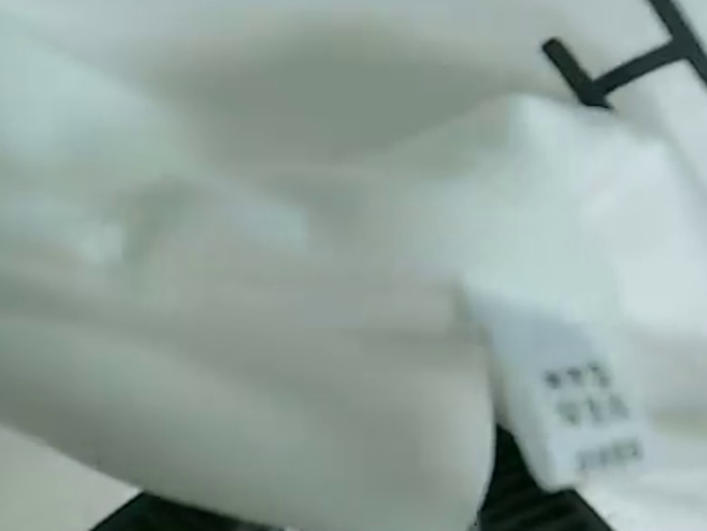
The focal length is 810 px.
Prompt: Give me the range from the camera to pixel (272,486). (in centimetres) Number only.
Response: 12.8

Prompt: Give me the range from the camera to pixel (171,126). (in centimetres) Number only.
Response: 14.2

Prompt: Give me the range from the camera to pixel (258,74). (in centimetres) Number only.
Response: 13.8

Prompt: Give me the range from the camera to pixel (164,177). (in centimetres) Number only.
Response: 14.2

Prompt: Give me the range from the camera to pixel (229,96). (in centimetres) Number only.
Response: 14.0

